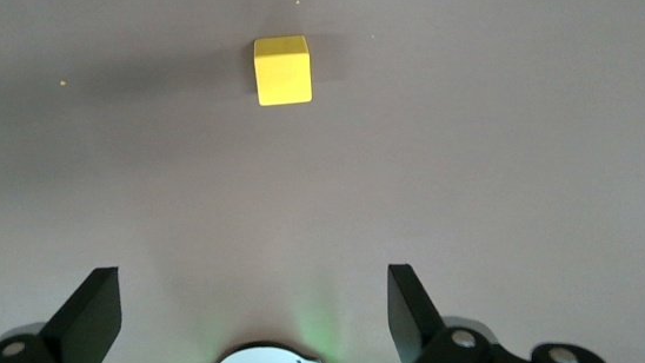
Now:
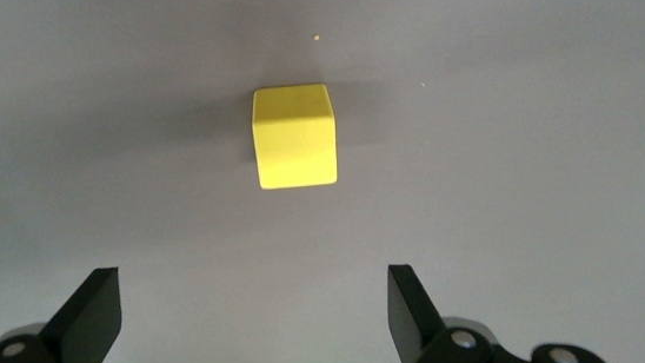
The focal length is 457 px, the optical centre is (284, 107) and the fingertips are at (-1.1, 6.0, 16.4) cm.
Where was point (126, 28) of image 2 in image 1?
out of view
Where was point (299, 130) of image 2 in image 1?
[285, 62]
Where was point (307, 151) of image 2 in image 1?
[291, 77]
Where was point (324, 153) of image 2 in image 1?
[302, 78]
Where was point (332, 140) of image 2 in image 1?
[308, 69]
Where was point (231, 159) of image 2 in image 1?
[238, 91]
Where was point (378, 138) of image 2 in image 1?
[342, 74]
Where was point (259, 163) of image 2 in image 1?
[258, 87]
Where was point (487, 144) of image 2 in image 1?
[422, 81]
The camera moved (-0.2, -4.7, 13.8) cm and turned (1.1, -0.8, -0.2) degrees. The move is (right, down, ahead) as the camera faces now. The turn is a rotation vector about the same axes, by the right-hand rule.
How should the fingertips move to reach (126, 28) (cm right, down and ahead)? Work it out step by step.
In image 1: out of view, so can't triangulate
Depth by eye ≈ 29.4 cm
Right of the camera = (x - centre x) × depth / focal length = (126 - 284) × 29.4 / 457 = -10.2 cm
Down from the camera = (y - centre y) × depth / focal length = (28 - 107) × 29.4 / 457 = -5.1 cm
Offset = (right, down, depth) - fingertips = (-10.2, -5.1, 29.4) - (-1.1, 6.0, 16.4) = (-9.1, -11.1, 13.0) cm
Is that point where the fingertips would close? no
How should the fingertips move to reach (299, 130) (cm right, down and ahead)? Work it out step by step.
In image 1: (285, 62)
Lens distortion: small
Without the rotation = (285, 62) rotated by (-1.1, 0.8, 0.2) degrees = (292, 71)
Shift in y = 71 - 130 = -59 px
Pixels from centre = 71 - 107 = -36 px
Depth = (focal length × move down - pixels from centre × move ahead) / shift = (457 × (-4.7) - (-36) × 13.8) / (-59) = (-2147.9 - (-496.8)) / (-59) = -1651.1 / (-59) = 28.0 cm
Right of the camera = (x - centre x) × depth / focal length = (299 - 284) × 28.0 / 457 = 0.9 cm
Down from the camera = (y - centre y) × depth / focal length = (130 - 107) × 28.0 / 457 = 1.4 cm
Offset = (right, down, depth) - fingertips = (0.9, 1.4, 28.0) - (-1.1, 6.0, 16.4) = (2.0, -4.6, 11.6) cm
Is that point where the fingertips would close? no
